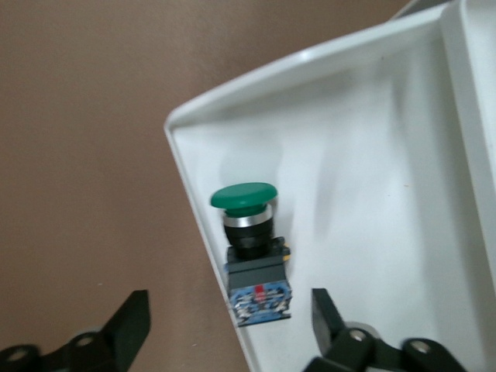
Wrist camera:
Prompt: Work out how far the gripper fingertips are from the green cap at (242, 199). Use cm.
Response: 5.3

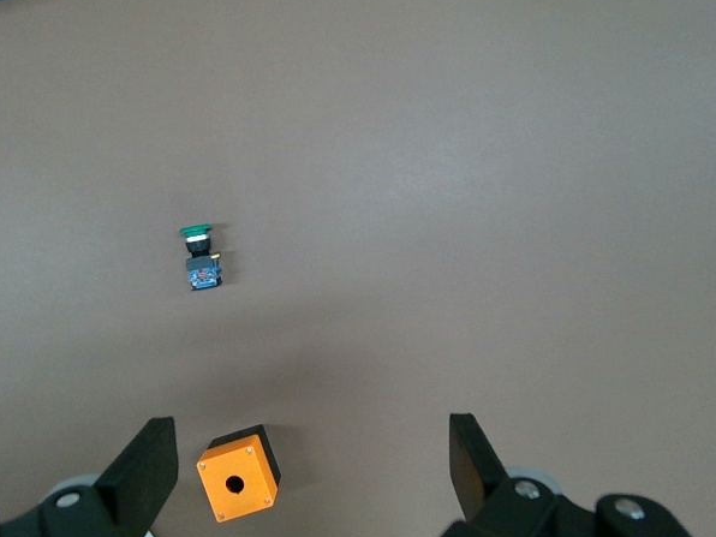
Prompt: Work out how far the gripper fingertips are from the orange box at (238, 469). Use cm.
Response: 43.8

